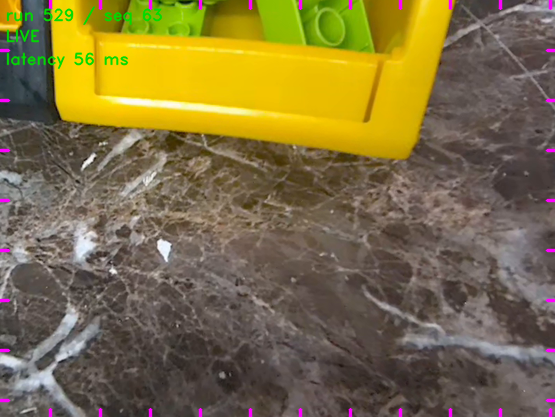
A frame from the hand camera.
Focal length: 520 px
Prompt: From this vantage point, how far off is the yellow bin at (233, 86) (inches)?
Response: About 6.9 inches.

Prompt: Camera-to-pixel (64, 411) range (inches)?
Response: About 6.2 inches.

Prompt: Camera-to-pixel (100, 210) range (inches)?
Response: About 7.6 inches.

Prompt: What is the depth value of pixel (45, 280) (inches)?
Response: About 7.0 inches.

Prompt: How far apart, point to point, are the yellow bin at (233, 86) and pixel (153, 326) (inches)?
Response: About 3.1 inches.

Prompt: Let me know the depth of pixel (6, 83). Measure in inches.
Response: About 6.9 inches.

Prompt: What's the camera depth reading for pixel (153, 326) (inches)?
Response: About 6.8 inches.

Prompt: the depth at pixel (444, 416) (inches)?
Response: About 6.7 inches.

